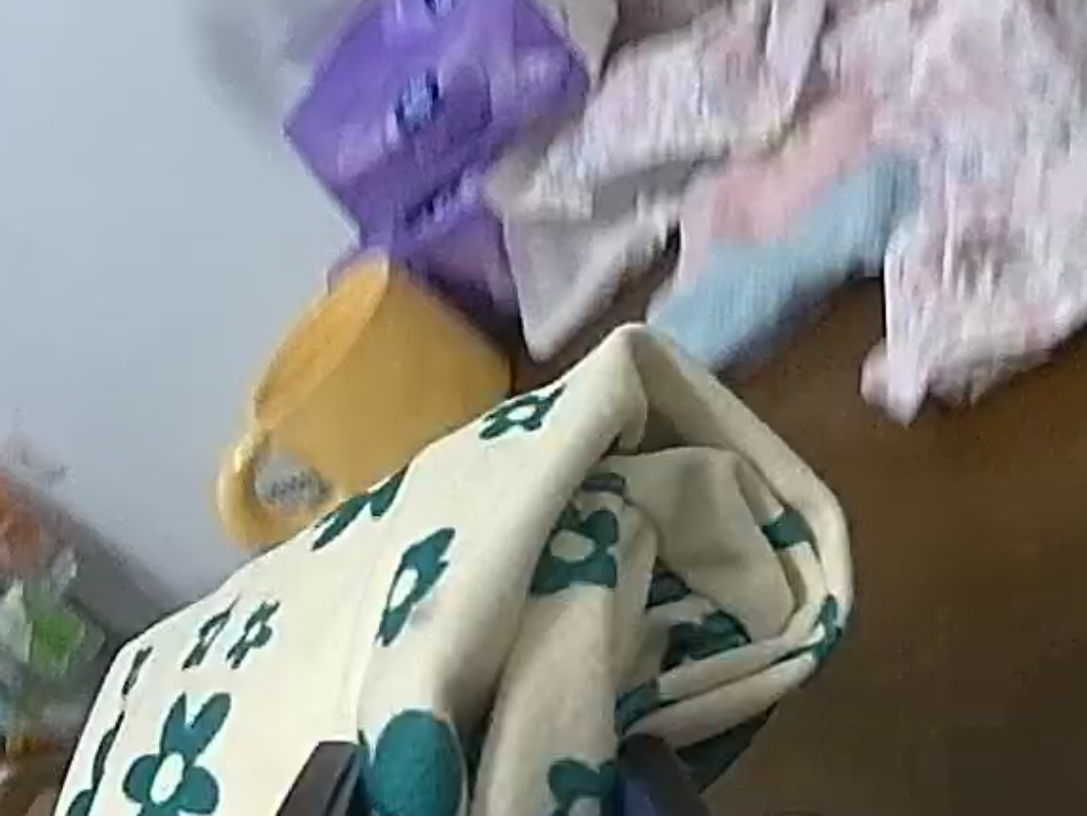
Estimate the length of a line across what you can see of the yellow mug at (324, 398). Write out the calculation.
Physical span ≈ 12.5 cm
Edge pixels: (225, 465), (456, 312)
Span in the image = √((456 - 225)² + (465 - 312)²) = 277 px
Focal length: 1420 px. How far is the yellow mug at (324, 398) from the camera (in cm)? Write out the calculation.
Distance from the camera = focal length × physical span / span in the image = 1420 × 12.5 / 277 = 64.1 cm
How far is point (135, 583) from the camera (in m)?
2.03
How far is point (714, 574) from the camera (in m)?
0.15
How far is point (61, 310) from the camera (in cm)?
145.1
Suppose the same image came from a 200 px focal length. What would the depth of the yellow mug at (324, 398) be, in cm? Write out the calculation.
Distance from the camera = focal length × physical span / span in the image = 200 × 12.5 / 277 = 9.0 cm
